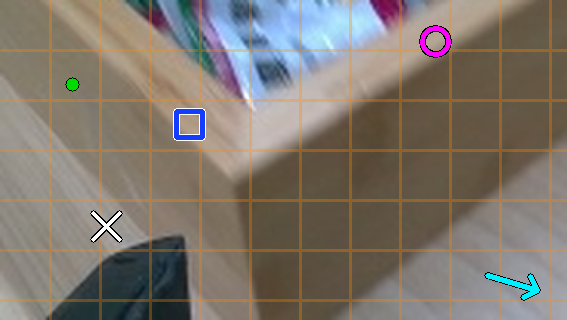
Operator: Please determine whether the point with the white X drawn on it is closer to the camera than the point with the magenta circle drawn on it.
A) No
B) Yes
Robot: A
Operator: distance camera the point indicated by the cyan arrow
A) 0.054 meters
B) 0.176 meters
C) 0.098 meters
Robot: B
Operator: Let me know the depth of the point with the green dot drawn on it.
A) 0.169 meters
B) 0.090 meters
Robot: A
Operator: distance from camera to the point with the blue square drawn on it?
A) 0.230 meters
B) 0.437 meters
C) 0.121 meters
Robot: C
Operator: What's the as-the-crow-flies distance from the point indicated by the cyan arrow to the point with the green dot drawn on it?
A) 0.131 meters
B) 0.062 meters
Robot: A
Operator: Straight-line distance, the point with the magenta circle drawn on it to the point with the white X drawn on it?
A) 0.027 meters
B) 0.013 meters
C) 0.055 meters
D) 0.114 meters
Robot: D
